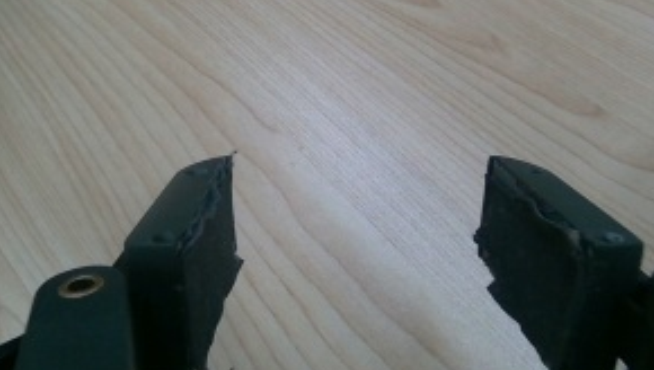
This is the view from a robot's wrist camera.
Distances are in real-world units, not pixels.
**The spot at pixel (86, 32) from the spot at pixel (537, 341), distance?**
approx. 24.8 centimetres

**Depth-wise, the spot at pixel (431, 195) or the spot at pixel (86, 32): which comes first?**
the spot at pixel (431, 195)

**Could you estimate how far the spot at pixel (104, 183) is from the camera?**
approx. 20.6 centimetres

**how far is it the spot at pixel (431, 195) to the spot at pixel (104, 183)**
approx. 13.5 centimetres

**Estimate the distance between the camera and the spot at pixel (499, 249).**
approx. 9.3 centimetres

